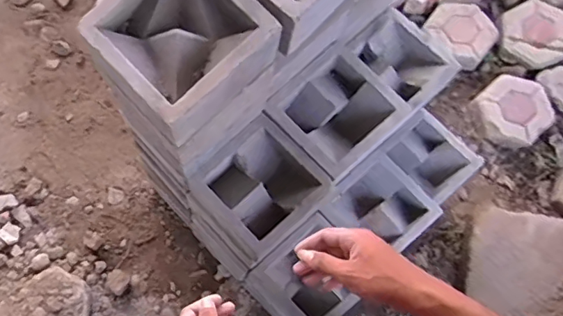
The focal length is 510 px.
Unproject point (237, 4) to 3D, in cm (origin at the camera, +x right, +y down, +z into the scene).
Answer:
(-6.5, -20.1, 70.6)

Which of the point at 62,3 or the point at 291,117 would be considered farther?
the point at 62,3

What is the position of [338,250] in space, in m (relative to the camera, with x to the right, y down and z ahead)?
(0.060, 0.107, 0.588)

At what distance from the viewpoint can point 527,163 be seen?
5.634 feet

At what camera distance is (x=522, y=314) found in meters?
1.456

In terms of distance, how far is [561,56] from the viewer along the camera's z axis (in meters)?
1.809

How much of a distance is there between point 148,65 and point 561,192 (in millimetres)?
1428

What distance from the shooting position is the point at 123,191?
4.940 feet

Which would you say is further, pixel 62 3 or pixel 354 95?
pixel 62 3

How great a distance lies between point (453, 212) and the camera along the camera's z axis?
5.249 feet

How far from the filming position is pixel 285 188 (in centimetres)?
103.5

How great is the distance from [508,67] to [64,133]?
1393 millimetres

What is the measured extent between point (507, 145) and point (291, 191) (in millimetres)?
939

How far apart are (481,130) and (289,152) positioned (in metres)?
0.925

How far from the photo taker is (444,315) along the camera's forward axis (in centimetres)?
50.7

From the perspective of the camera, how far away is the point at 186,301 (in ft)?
4.713

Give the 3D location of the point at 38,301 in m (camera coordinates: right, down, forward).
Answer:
(-0.680, 0.400, 1.283)

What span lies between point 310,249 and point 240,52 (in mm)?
274

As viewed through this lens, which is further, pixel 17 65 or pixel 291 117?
pixel 17 65

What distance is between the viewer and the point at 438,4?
1771 millimetres

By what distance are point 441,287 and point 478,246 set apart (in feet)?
3.625
